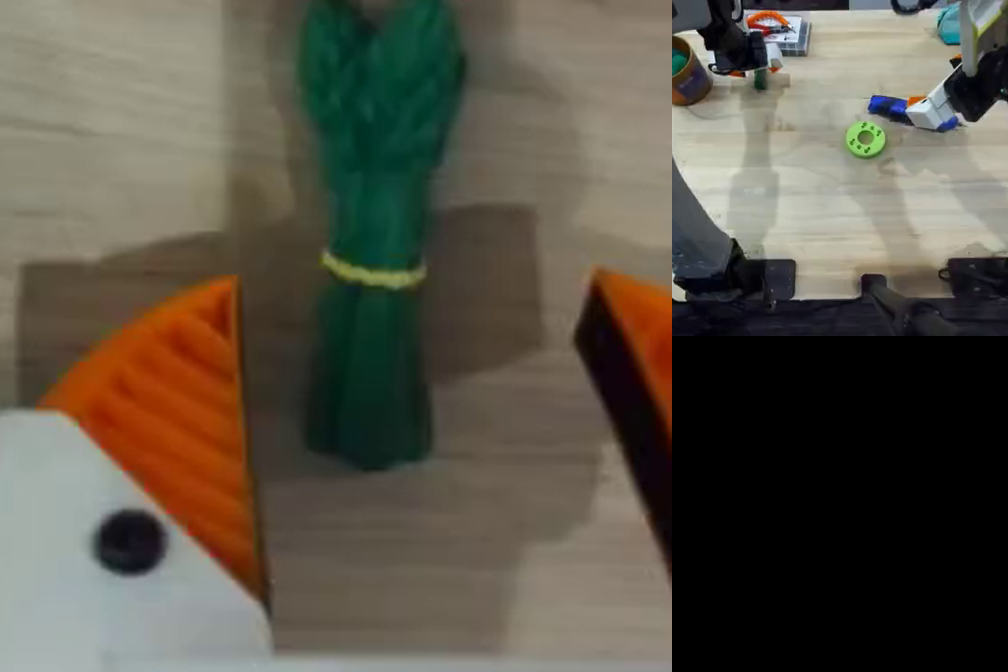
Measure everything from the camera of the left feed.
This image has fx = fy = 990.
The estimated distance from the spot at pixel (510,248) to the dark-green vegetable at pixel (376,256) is 34 mm.
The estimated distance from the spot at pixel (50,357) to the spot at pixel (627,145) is 124 mm.
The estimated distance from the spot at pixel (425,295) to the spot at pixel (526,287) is 21 mm.
